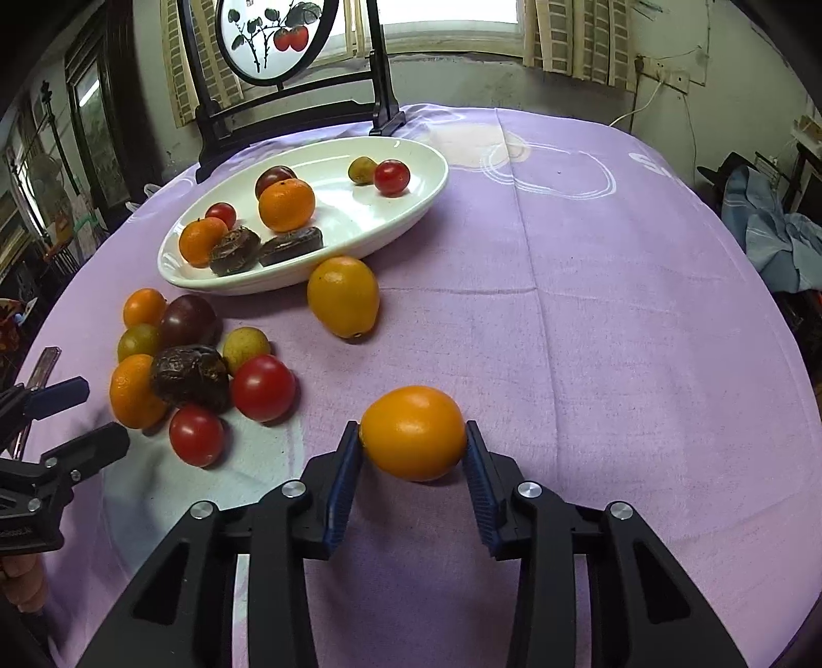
| depth order the small orange-yellow fruit at (414, 432) vs the yellow-orange fruit at (343, 296) - farther | The yellow-orange fruit |
| the small orange-yellow fruit at (414, 432) measured width | 3.6 cm |
| the yellow-orange fruit at (343, 296) to the small orange-yellow fruit at (414, 432) straight line | 7.7 cm |
